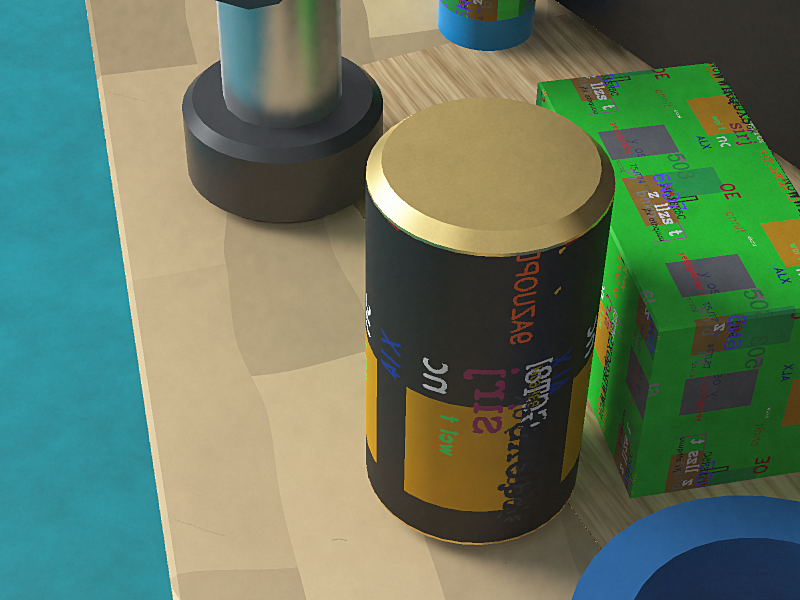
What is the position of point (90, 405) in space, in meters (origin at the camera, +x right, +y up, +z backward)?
(-0.301, -0.102, -1.531)

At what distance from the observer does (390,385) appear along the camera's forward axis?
1.451ft

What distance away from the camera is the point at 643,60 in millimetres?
652

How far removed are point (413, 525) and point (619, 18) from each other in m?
0.27

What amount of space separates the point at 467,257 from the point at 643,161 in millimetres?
123

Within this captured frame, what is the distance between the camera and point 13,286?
165.8cm

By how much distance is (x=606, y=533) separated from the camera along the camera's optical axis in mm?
479

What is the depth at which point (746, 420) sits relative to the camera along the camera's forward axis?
0.47 meters

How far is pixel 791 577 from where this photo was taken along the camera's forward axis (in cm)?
42.5

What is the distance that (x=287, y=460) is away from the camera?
50.0 centimetres

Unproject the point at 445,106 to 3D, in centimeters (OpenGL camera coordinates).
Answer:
(1.2, 5.3, -43.3)

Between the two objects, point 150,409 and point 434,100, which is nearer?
point 150,409

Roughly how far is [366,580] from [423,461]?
0.04 meters

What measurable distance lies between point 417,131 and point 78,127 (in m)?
1.50

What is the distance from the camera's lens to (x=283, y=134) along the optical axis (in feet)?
1.87

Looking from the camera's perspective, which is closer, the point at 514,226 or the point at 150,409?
the point at 514,226

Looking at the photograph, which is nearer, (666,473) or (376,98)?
(666,473)

